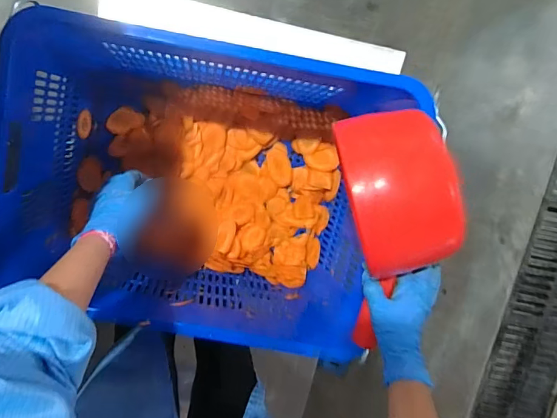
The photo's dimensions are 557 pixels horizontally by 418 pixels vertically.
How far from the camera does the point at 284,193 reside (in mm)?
900

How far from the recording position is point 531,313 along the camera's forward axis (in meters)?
2.342

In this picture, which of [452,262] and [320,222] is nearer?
[320,222]

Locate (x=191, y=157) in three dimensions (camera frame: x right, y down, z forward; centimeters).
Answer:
(-17.6, -10.3, 83.8)

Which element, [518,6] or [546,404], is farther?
[546,404]

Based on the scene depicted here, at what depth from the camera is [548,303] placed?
2.311 m

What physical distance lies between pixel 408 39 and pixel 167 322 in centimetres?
176.6

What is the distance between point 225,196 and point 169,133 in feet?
0.556

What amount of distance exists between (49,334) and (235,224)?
20.22 inches

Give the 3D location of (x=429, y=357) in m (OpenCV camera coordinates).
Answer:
(0.737, 0.742, 2.308)

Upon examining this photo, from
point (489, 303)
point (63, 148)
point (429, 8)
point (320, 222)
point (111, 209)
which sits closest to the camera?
point (111, 209)

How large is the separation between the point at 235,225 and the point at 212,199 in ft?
0.238

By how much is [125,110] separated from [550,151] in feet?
6.439

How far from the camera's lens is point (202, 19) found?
3.870 ft

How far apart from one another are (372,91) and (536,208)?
5.462 feet

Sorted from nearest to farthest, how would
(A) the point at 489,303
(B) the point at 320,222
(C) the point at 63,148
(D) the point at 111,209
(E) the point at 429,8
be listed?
(D) the point at 111,209 < (C) the point at 63,148 < (B) the point at 320,222 < (E) the point at 429,8 < (A) the point at 489,303

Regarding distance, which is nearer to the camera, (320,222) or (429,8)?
(320,222)

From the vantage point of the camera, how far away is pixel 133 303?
670 millimetres

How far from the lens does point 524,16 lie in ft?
6.342

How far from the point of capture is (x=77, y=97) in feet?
2.583

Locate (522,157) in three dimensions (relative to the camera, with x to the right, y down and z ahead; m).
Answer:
(1.062, -0.232, 2.092)

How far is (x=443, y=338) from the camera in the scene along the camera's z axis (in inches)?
90.68

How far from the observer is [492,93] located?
203.0 centimetres
